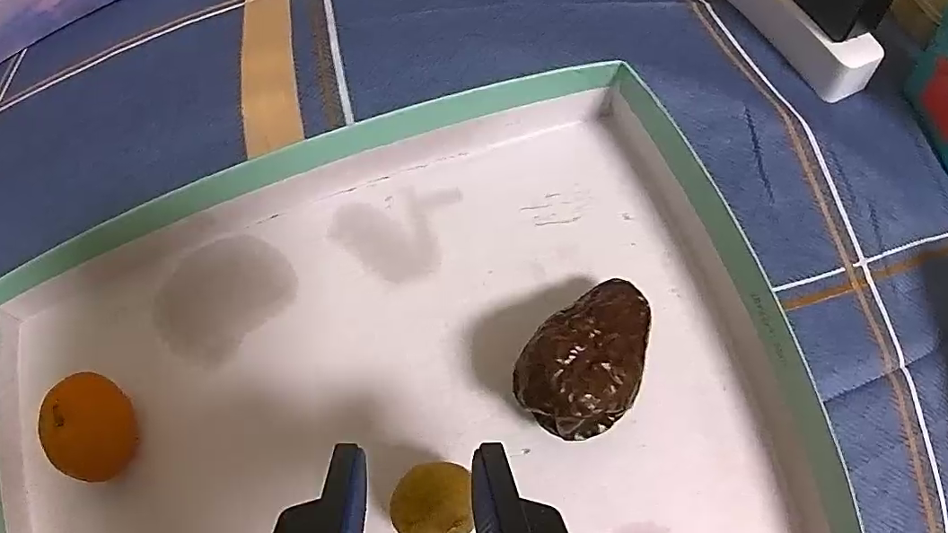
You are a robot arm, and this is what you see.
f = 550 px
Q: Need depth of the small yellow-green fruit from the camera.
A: 5.7 inches.
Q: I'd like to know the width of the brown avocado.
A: 1.4 inches.
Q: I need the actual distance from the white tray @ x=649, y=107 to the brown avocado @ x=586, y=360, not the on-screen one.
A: 4.0 inches.
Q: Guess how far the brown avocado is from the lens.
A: 5.6 inches.
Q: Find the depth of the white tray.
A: 7.0 inches.
